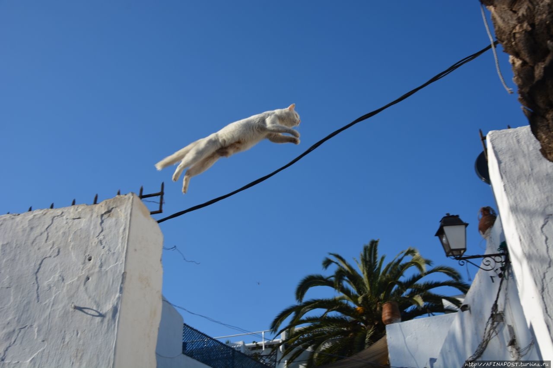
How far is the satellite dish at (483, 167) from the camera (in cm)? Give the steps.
Opposite edges: (482, 150), (487, 184)
Physical size ~ 38.3 cm
Size in pixels = sqrt((487 - 482)**2 + (184 - 150)**2) = 34 px
Focal length ~ 550 px
Depth = focal length * physical size / size in pixels = 550 * 38.3 / 34 = 619.6 cm
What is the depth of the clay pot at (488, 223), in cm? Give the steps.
Opposite edges: (486, 206), (485, 238)
Physical size ~ 37.5 cm
Size in pixels = sqrt((486 - 485)**2 + (238 - 206)**2) = 32 px
Depth = focal length * physical size / size in pixels = 550 * 37.5 / 32 = 644.5 cm
